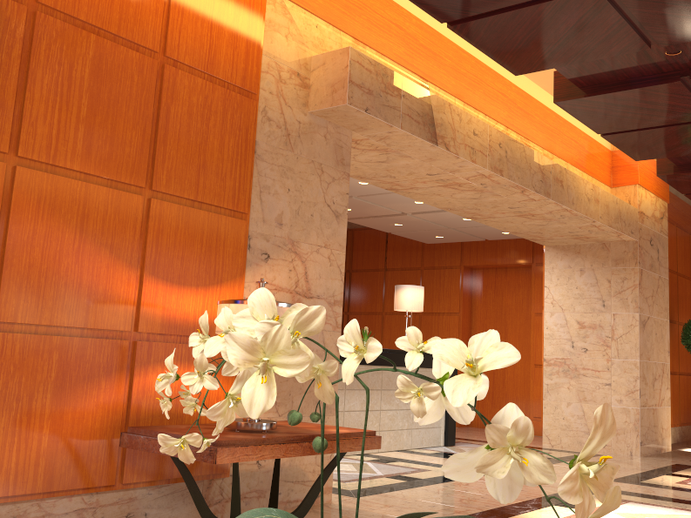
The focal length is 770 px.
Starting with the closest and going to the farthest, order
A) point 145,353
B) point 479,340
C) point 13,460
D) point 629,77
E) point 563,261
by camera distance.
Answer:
point 479,340
point 13,460
point 145,353
point 629,77
point 563,261

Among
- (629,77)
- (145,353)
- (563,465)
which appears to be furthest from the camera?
(563,465)

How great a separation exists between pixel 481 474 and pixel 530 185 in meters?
6.63

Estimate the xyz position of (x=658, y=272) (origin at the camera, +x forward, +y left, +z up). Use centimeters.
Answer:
(1064, -433, -19)

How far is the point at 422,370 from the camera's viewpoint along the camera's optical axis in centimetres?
939

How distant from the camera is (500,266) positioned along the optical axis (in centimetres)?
1295

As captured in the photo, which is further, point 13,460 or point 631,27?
point 631,27

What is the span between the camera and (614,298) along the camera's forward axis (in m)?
10.1

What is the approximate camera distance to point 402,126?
581 centimetres

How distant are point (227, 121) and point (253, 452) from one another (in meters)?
2.13

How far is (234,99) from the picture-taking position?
4.89m

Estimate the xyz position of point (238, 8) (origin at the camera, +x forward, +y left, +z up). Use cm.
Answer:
(494, 69, 162)

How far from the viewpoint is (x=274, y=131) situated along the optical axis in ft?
17.2

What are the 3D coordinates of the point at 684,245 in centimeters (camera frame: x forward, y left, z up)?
(1291, -570, 23)

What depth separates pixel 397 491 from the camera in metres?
6.16

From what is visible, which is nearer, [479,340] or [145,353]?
[479,340]

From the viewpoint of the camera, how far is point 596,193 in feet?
29.3

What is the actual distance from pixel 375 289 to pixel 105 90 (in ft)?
34.0

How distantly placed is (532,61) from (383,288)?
868cm

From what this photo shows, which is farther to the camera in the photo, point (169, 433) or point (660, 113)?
point (660, 113)

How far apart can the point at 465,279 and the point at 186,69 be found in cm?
922

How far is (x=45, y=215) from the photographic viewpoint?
385 centimetres

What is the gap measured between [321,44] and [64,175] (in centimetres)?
241
